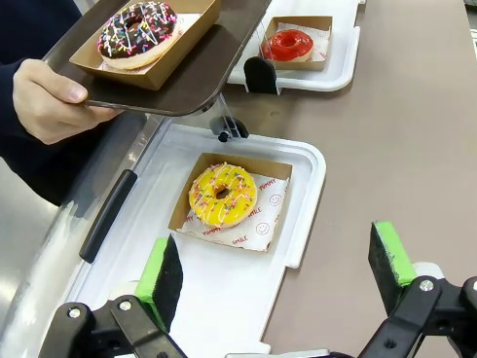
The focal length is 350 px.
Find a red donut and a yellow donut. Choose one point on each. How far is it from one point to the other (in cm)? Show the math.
Red donut: at (290, 46), depth ≈ 65.7 cm
Yellow donut: at (223, 193), depth ≈ 47.6 cm
Difference in the image plane ≈ 26.7 cm
Depth difference = 65.7 - 47.6 = 18.1 cm
Straight-line distance = √(difference in the image plane² + depth difference²) = √(26.7² + 18.1²) = 32.3 cm
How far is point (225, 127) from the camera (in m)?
0.507
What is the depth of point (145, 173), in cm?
54.6
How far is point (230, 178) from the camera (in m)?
0.483
